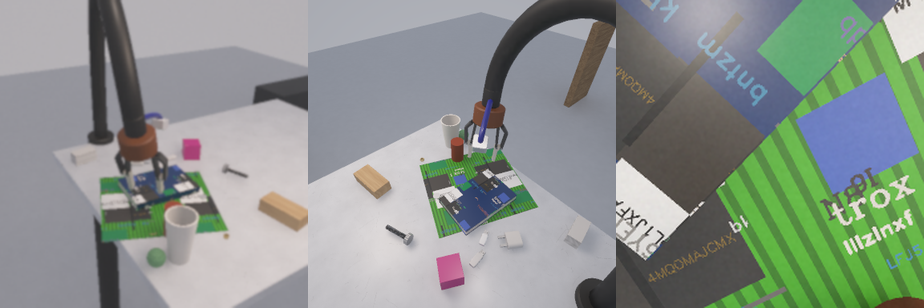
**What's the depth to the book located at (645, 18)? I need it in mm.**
160 mm

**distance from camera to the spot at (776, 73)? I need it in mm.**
169 mm

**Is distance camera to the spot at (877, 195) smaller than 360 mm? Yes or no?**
yes

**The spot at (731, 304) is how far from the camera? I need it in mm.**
211 mm

